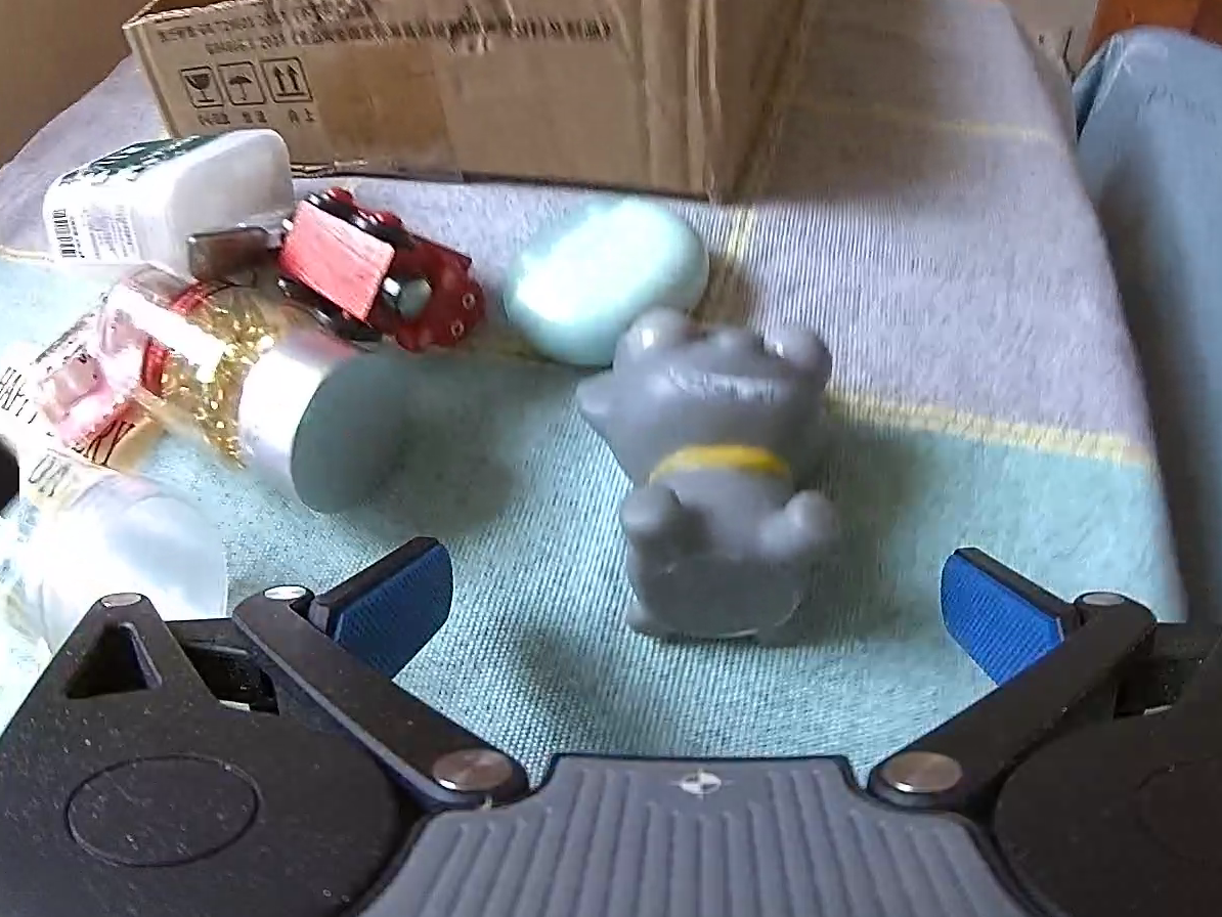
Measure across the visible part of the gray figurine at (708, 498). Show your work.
Real size ≈ 6.4 cm
Endpoints: (702, 327), (714, 638)
Size in pixels = sqrt((714 - 702)^2 + (638 - 327)^2) = 311 px
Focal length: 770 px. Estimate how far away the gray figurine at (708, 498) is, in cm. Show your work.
Distance = focal length * real size / size in pixels = 770 * 6.4 / 311 = 15.8 cm
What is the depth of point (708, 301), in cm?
22.1
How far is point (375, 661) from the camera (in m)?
0.099
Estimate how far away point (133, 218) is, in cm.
18.7
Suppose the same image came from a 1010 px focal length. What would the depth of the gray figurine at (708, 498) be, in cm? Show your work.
Distance = focal length * real size / size in pixels = 1010 * 6.4 / 311 = 20.8 cm
